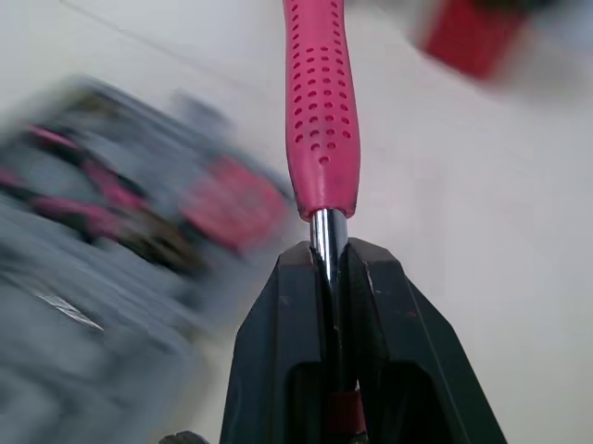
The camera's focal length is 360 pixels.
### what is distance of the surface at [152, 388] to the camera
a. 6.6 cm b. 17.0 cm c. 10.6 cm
b

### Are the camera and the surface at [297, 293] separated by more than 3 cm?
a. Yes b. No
a

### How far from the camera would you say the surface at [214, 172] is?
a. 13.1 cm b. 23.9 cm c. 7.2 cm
b

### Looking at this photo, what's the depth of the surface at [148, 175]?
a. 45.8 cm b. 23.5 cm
b

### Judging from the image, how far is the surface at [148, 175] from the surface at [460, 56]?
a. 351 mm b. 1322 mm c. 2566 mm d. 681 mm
a

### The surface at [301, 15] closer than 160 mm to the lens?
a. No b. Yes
b

